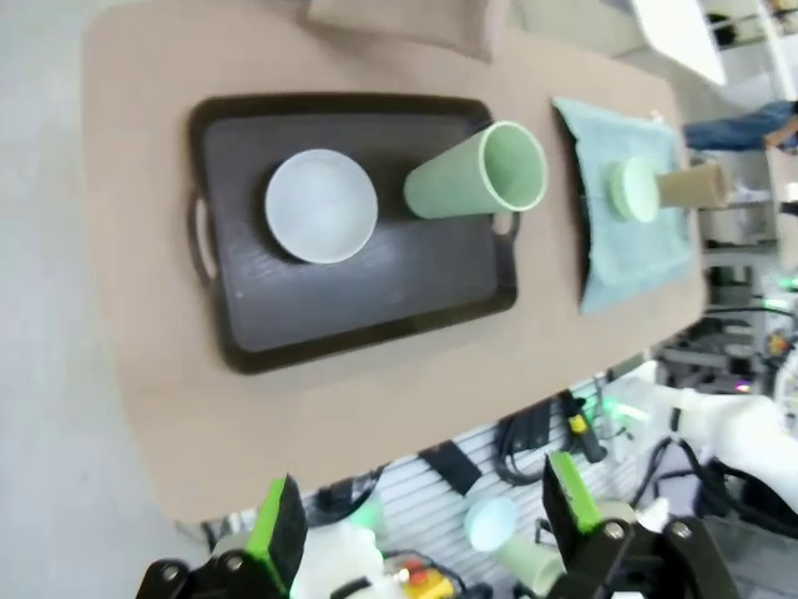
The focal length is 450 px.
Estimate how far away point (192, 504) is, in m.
0.445
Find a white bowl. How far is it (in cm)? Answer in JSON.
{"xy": [319, 192], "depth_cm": 48.3}
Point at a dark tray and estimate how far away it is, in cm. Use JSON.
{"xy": [425, 275], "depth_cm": 60.4}
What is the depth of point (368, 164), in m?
0.537
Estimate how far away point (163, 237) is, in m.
0.411
